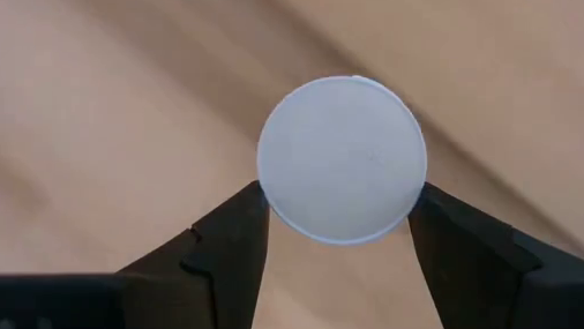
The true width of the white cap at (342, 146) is 1.8 inches.
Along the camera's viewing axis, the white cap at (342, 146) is 3.9 inches out.
